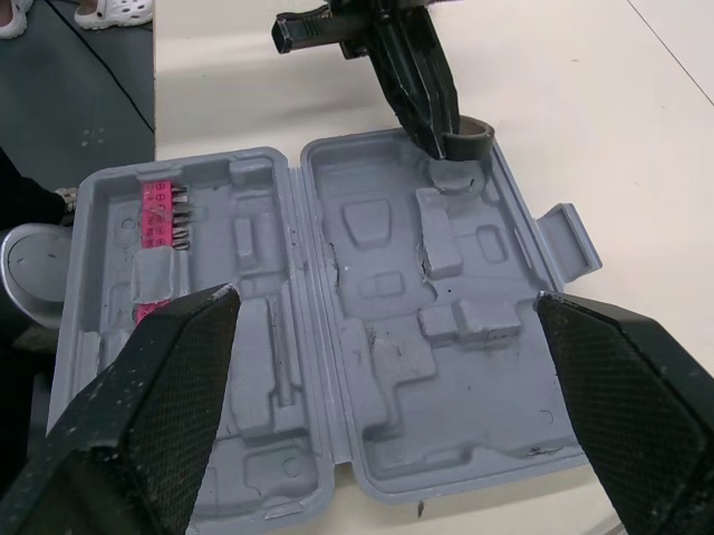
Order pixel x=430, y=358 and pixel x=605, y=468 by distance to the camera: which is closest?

pixel x=605, y=468

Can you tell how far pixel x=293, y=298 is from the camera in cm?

21.6

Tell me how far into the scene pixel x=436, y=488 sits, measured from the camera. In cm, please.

17.8

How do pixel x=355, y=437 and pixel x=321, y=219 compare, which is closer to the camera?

pixel x=355, y=437

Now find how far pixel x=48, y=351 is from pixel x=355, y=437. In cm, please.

25.4

